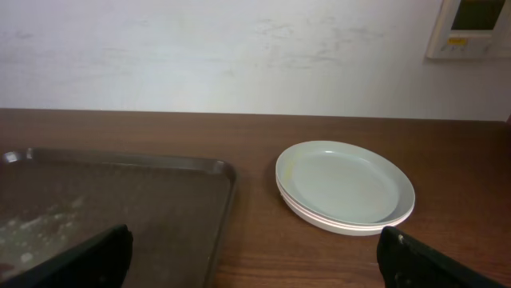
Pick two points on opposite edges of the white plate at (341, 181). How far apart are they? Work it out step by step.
Actual size ≈ 18.3 cm
Edges: (276, 166), (413, 201)
Apparent size = √((413 − 276)² + (201 − 166)²) = 141 px
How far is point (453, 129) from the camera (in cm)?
56.4
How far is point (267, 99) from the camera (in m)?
0.61
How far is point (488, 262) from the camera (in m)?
0.28
